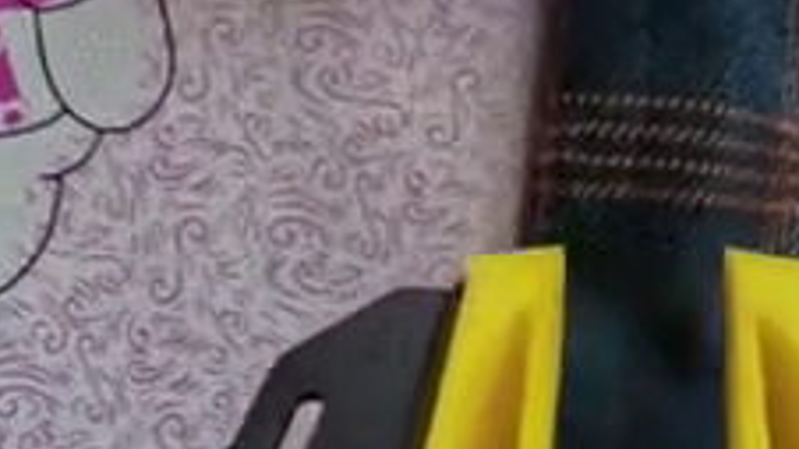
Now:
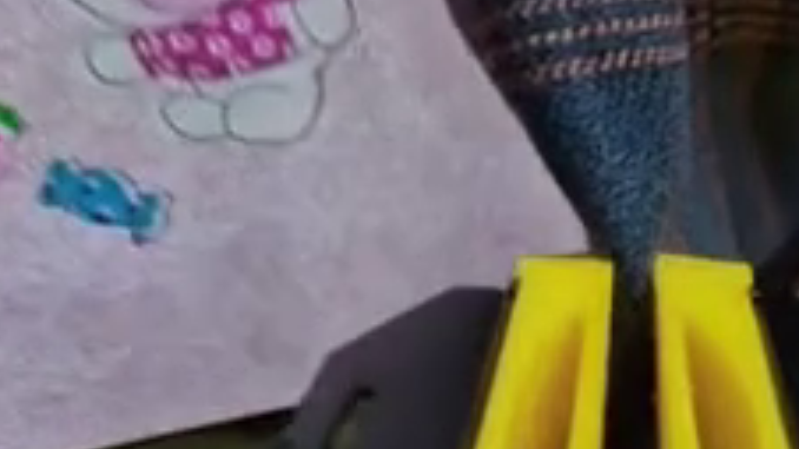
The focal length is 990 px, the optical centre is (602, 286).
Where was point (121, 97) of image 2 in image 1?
out of view
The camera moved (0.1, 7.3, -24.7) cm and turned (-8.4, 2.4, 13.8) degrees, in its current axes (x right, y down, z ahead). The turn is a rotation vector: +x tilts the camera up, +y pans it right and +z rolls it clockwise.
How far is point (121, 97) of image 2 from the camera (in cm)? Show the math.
In image 1: out of view, so can't triangulate
Depth by eye: about 36.1 cm
